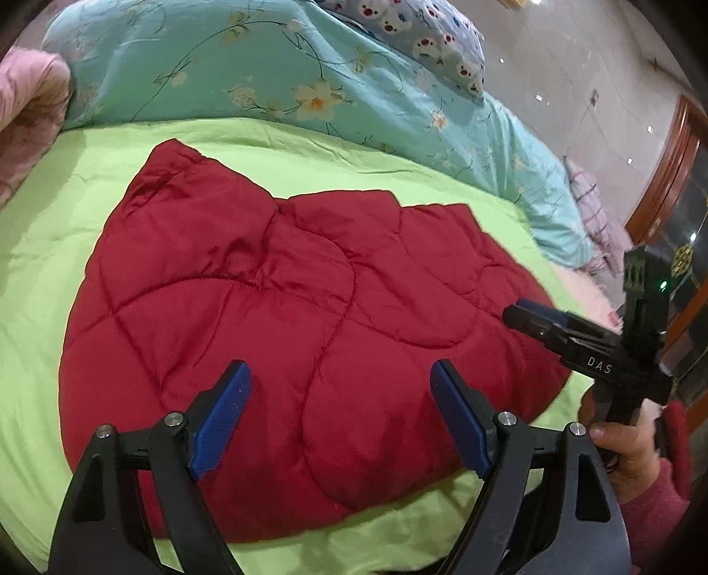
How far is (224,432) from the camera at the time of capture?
7.8 centimetres

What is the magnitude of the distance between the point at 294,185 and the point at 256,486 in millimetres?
406

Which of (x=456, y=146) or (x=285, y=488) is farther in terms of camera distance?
(x=456, y=146)

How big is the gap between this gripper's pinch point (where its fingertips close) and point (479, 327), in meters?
0.109

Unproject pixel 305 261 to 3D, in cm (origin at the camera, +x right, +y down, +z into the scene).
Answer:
(-2.4, -1.8, 17.8)

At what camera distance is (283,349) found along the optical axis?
0.131 metres

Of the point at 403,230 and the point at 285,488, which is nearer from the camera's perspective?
the point at 285,488

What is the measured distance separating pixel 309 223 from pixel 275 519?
20.1 cm

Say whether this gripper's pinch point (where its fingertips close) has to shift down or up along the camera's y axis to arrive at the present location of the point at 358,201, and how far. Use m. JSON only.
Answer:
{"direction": "up", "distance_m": 0.117}

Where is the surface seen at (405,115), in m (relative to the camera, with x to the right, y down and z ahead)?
(0.137, -0.381, 0.501)

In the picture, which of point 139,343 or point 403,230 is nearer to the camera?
point 139,343

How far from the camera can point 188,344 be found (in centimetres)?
11.4

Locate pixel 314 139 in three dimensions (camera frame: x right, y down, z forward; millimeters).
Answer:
(-56, -301, 487)

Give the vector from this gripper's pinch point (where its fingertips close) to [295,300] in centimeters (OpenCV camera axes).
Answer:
(-2.7, -2.8, 2.7)

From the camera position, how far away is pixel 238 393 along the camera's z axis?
95 millimetres

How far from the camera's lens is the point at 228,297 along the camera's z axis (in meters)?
0.143

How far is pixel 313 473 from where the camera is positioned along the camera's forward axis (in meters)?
0.102

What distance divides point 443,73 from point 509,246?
1.512ft

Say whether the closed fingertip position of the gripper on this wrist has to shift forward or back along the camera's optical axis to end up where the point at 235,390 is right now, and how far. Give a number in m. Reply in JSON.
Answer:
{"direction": "back", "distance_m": 0.038}

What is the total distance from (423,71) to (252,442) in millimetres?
703

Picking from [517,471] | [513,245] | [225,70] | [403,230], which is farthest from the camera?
[513,245]

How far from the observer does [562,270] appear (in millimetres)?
745

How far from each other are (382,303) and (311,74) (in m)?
0.467

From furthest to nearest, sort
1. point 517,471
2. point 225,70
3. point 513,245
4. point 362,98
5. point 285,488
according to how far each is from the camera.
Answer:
point 513,245 > point 362,98 > point 225,70 > point 285,488 > point 517,471

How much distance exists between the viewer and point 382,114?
48.2 cm

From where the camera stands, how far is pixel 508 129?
2.022 feet

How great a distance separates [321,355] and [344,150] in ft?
1.644
